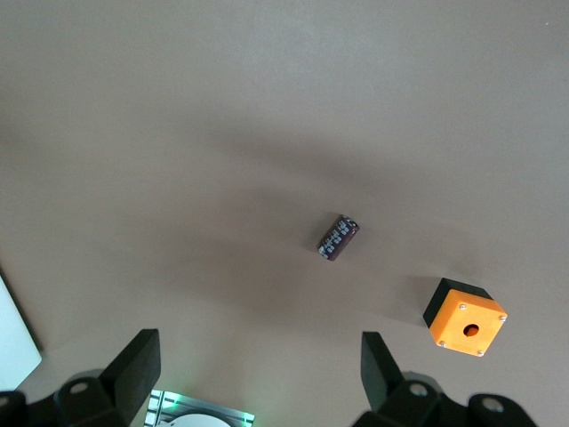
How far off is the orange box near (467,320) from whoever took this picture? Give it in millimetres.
468
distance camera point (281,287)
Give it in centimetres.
53.6
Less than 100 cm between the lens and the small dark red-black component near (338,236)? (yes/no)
Yes.
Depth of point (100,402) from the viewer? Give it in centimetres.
10.6
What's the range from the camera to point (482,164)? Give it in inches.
17.9
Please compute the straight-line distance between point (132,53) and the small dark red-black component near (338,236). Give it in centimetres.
35.2
